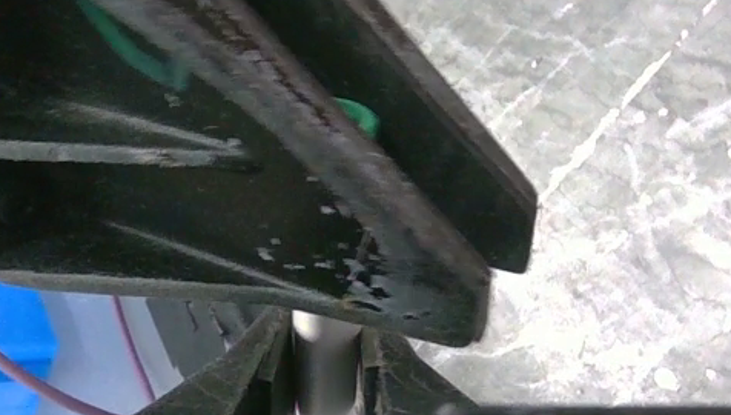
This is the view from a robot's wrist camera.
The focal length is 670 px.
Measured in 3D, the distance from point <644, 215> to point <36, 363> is 55.3cm.
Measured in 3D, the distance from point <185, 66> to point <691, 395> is 21.6cm.
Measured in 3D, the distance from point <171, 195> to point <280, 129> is 2.6cm.
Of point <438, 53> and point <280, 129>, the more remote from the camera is point <438, 53>.
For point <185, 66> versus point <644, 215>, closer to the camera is point <185, 66>.
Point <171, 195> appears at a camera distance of 9.6cm.
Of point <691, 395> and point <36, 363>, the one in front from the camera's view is point <691, 395>.
